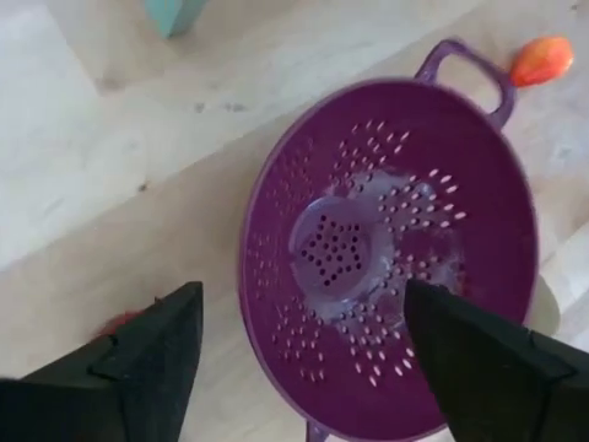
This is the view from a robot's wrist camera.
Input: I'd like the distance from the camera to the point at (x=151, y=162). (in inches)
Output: 7.5
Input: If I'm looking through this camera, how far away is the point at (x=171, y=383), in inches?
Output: 3.1
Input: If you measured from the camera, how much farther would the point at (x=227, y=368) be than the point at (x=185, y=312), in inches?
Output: 4.9
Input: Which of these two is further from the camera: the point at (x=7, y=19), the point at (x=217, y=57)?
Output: point at (x=217, y=57)
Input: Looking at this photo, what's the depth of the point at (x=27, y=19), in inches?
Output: 6.5
